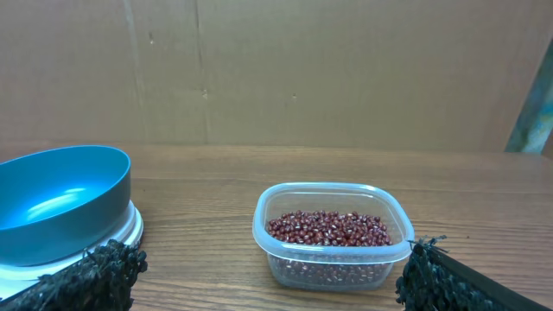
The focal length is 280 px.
Determine the left-right offset of the teal-blue bowl at pixel (64, 184) from the fingertips.
Answer: Left 282 millimetres
The teal-blue bowl at pixel (64, 184): how far in front of the fingers, along the direction the hand points?
Answer: 247 millimetres
